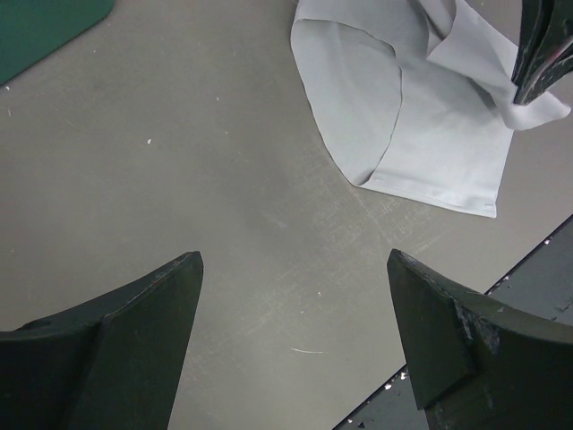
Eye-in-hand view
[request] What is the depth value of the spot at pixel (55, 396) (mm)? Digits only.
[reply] 62
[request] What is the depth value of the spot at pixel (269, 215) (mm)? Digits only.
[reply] 289
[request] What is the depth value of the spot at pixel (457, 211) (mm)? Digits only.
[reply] 314
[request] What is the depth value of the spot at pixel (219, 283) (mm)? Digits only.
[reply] 284
